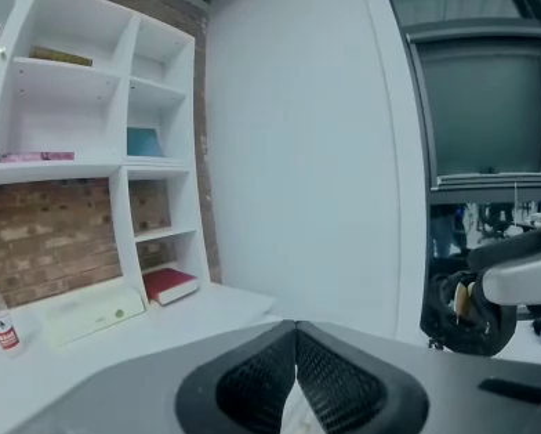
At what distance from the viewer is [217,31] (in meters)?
1.157

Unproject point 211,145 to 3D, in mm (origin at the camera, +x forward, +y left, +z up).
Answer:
(1258, 370, 442)

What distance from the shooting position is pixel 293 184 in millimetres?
950

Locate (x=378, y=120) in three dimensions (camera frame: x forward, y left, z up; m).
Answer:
(0.694, -0.408, 0.373)

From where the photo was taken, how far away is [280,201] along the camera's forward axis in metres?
1.001

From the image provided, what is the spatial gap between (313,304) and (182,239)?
69.8 centimetres

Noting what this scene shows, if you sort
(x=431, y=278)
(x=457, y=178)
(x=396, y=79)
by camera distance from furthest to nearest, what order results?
1. (x=431, y=278)
2. (x=457, y=178)
3. (x=396, y=79)

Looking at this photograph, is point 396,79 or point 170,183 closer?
point 396,79

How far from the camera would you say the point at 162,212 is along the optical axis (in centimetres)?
104.4

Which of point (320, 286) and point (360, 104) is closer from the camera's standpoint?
point (360, 104)

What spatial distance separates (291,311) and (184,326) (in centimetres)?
64.1

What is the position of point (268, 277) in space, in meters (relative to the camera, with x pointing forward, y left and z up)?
(1.114, 0.014, -0.328)

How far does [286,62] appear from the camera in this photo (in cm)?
88.9

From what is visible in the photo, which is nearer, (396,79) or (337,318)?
(396,79)

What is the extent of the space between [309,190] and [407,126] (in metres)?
0.472

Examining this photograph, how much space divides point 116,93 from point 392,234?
1163mm

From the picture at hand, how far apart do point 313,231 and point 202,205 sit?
70.9 centimetres

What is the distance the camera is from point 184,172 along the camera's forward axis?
0.844 metres

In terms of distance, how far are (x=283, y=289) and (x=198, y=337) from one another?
61.8cm

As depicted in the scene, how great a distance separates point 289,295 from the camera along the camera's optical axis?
1.047m

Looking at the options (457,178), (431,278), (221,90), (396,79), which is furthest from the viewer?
(221,90)

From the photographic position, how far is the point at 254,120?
104.2 cm

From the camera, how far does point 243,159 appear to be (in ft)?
3.656
